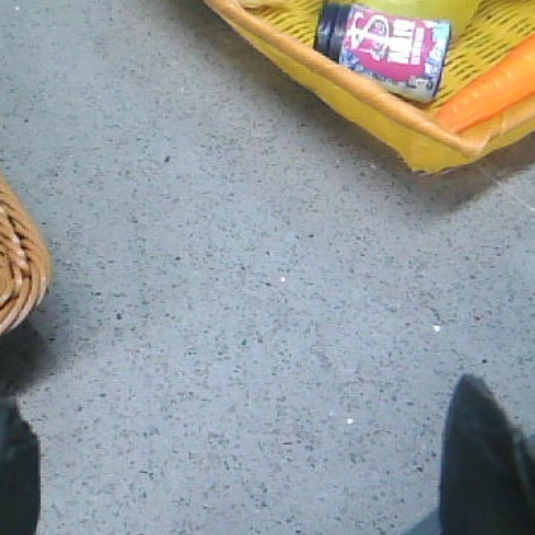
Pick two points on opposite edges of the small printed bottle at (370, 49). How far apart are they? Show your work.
Actual span ≈ 7.7 cm
Edge pixels: (315, 39), (445, 64)
Apparent span = √((445 − 315)² + (64 − 39)²) = 132 px
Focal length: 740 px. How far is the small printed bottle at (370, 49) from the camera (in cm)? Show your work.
Depth = focal length × actual span / apparent span = 740 × 7.7 / 132 = 43.2 cm
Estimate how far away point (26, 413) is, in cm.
31.9
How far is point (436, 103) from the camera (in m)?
0.465
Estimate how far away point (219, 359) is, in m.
0.344
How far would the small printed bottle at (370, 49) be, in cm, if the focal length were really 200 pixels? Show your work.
Depth = focal length × actual span / apparent span = 200 × 7.7 / 132 = 11.7 cm
